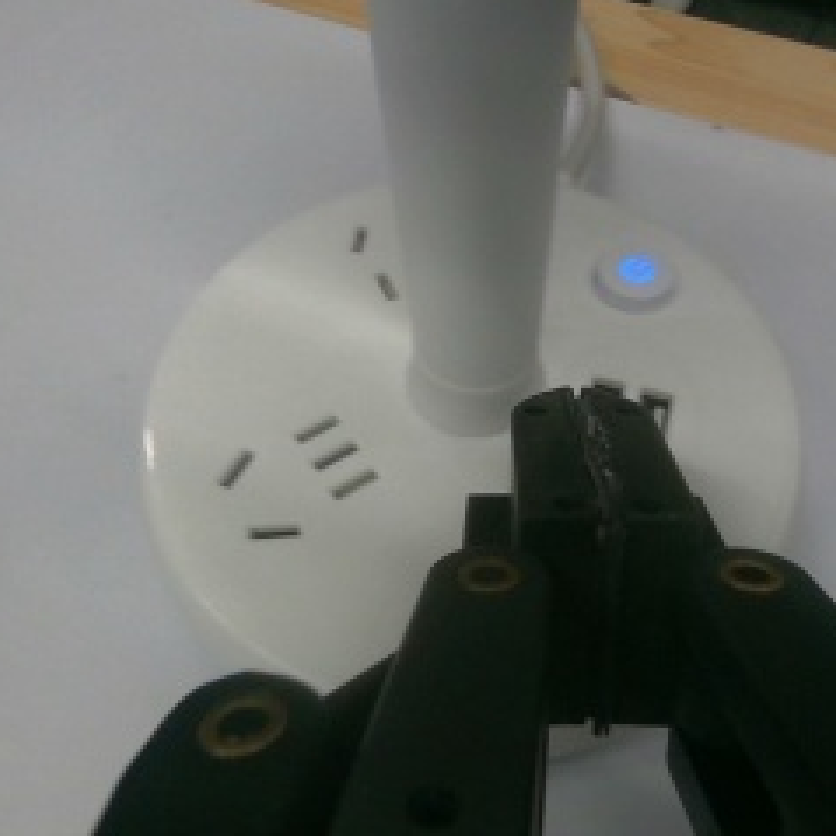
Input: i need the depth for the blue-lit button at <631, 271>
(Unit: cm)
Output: approximately 15.0 cm
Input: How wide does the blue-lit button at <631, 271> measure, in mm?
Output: approximately 15 mm
